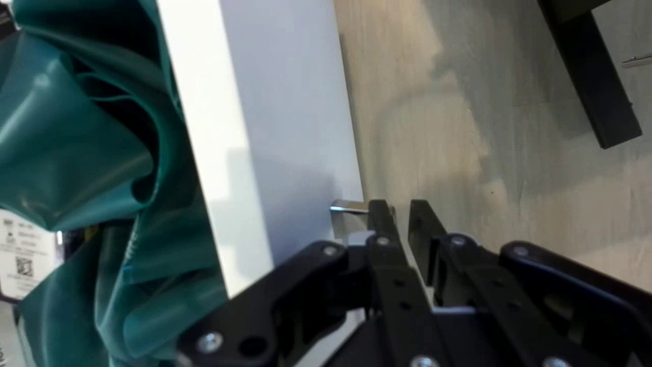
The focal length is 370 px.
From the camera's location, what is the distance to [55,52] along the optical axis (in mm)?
155

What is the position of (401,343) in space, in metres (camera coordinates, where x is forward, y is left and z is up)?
(0.074, -0.014, -0.032)

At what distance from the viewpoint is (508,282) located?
0.320 feet

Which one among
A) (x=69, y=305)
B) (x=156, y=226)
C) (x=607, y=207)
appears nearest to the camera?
(x=156, y=226)

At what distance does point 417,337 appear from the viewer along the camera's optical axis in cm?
7.6

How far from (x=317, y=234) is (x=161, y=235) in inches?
3.20

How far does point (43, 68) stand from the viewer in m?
0.155

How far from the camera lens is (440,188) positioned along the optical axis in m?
0.934

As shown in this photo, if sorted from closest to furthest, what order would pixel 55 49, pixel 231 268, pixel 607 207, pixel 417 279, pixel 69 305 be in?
1. pixel 417 279
2. pixel 231 268
3. pixel 55 49
4. pixel 69 305
5. pixel 607 207

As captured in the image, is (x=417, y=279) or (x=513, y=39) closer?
(x=417, y=279)

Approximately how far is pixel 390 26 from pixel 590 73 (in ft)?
1.383

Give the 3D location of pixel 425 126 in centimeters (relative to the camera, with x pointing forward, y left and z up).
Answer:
(90.6, -23.6, 14.0)

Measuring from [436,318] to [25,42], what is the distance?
0.190 m

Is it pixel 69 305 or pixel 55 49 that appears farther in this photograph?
pixel 69 305

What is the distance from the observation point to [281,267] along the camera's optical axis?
111mm

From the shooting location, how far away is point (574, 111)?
820 millimetres

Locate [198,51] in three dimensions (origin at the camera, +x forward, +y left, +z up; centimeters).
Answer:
(10.9, 3.8, 3.9)

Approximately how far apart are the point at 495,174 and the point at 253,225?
88.3 centimetres

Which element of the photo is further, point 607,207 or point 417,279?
point 607,207

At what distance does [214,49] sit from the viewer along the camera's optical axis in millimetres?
109

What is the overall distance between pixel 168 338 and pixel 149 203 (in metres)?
0.070

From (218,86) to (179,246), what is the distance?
0.105m

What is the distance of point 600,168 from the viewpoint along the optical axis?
2.748ft
